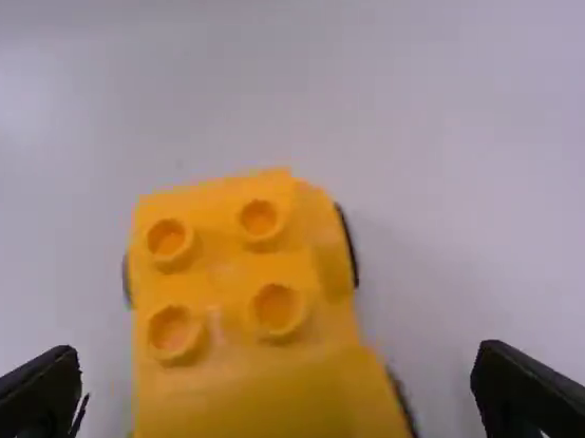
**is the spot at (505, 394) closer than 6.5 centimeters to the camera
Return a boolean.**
false

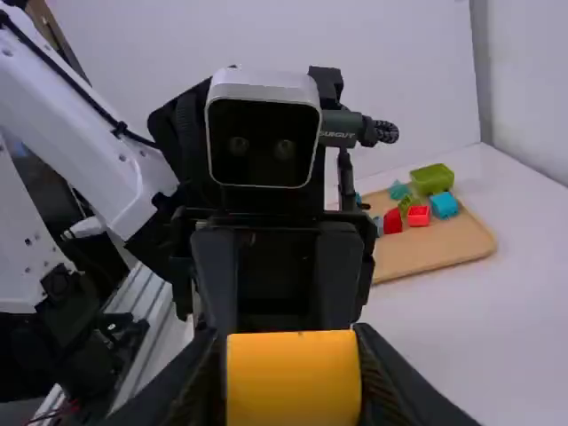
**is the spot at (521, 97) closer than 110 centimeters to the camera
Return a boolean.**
true

